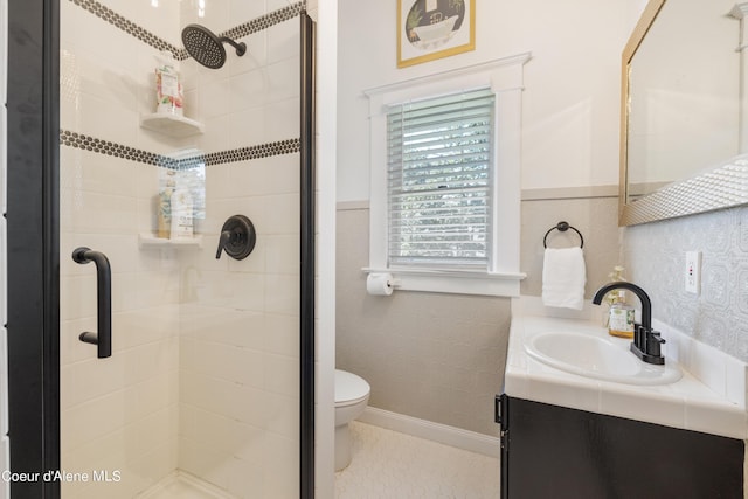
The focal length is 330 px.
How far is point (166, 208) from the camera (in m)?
1.30
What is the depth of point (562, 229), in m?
1.62
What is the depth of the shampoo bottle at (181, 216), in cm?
132.5
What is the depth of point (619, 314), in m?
1.31
